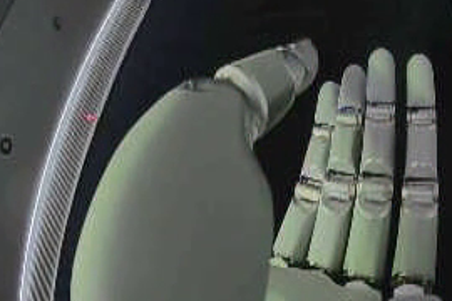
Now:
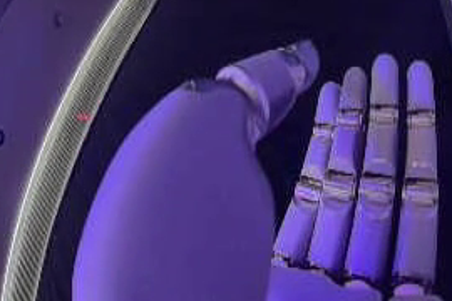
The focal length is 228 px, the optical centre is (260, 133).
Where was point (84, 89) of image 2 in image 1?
[88, 89]
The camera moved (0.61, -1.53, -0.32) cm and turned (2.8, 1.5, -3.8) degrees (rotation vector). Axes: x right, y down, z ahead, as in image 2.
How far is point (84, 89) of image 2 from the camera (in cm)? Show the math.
Same point in image 1: (88, 89)
Lens distortion: too large to triangulate
Estimated depth ≈ 126.9 cm
